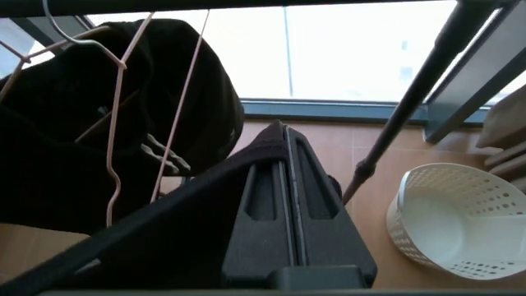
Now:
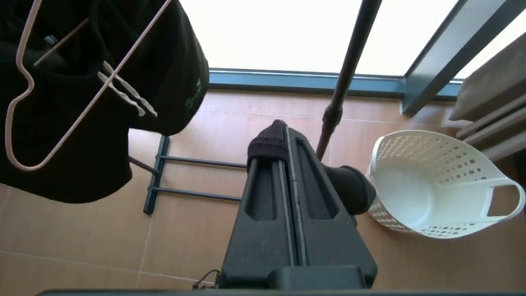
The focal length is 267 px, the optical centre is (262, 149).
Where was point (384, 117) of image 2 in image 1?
[406, 144]
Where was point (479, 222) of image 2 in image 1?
[519, 262]
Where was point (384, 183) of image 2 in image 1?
[409, 213]
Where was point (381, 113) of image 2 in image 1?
[403, 140]
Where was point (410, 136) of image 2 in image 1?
[437, 168]
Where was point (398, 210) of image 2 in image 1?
[425, 242]
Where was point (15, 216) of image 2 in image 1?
[45, 245]
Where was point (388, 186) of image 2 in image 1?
[414, 216]
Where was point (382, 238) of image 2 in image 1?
[410, 271]
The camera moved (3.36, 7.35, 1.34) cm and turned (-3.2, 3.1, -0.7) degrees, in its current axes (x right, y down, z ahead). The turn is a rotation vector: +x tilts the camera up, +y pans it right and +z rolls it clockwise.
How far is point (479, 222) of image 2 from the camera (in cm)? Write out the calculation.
In image 1: (519, 262)
Lens distortion: small
Corrected for the turn = (519, 262) rotated by (3.2, -3.1, 0.7) degrees = (486, 243)
Disparity in y = 243 - 222 = 21 px
Pixels from centre = 243 - 149 = 94 px
Depth = (focal length * move down - pixels from centre * move ahead) / disparity = (267 * 7.35 - 94 * 1.34) / 21 = (1962.45 - 125.96) / 21 = 1836.49 / 21 = 87.5 cm
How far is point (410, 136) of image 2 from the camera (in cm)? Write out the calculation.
In image 1: (437, 168)
Lens distortion: small
Corrected for the turn = (437, 168) rotated by (3.2, -3.1, 0.7) degrees = (416, 155)
Disparity in y = 155 - 136 = 19 px
Pixels from centre = 155 - 149 = 6 px
Depth = (focal length * move down - pixels from centre * move ahead) / disparity = (267 * 7.35 - 6 * 1.34) / 19 = (1962.45 - 8.04) / 19 = 1954.41 / 19 = 102.9 cm
